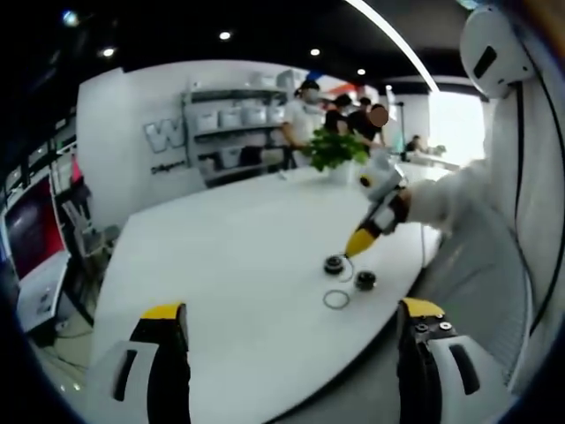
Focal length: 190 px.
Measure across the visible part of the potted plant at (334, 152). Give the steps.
Actual span ≈ 26.0 cm
Edge pixels: (314, 137), (353, 166)
Span in pixels = √((353 − 314)² + (166 − 137)²) = 49 px
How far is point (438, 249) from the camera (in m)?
0.36
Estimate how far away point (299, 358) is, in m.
0.20
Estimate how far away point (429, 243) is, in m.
0.39
